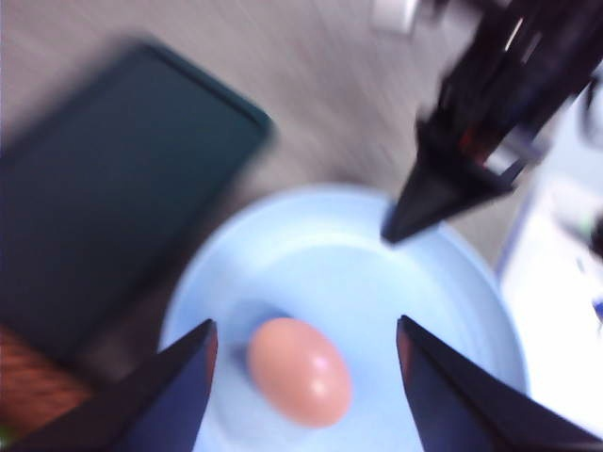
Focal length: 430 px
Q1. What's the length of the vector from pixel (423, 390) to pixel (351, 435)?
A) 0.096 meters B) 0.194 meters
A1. B

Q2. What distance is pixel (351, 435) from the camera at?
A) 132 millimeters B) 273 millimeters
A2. B

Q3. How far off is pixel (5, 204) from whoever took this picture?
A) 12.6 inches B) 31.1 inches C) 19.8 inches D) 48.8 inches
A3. A

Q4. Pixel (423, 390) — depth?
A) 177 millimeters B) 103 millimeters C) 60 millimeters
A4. B

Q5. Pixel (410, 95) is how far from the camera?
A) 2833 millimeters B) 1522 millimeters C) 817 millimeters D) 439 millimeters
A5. D

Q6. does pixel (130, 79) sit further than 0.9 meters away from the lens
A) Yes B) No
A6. B

